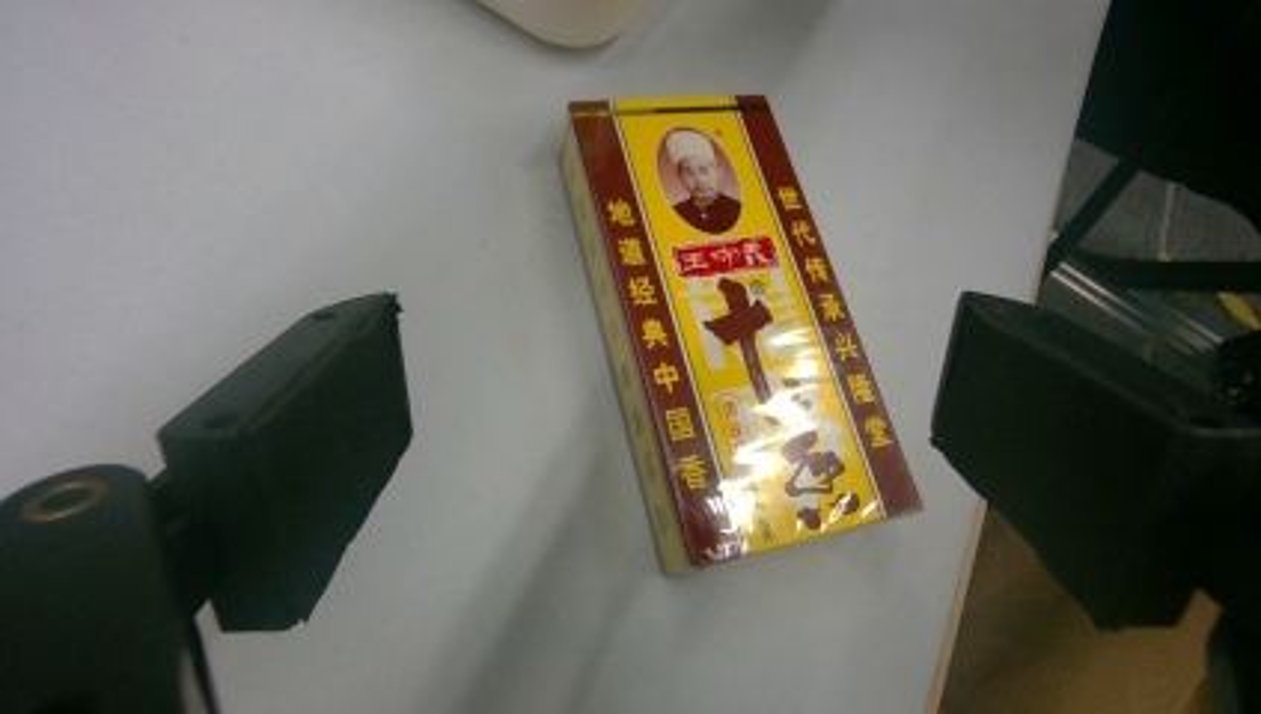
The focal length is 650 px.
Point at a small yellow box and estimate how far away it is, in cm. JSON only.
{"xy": [762, 438], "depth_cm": 14.4}
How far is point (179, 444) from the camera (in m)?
0.064
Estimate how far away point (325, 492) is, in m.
0.078
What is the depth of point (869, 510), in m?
0.144
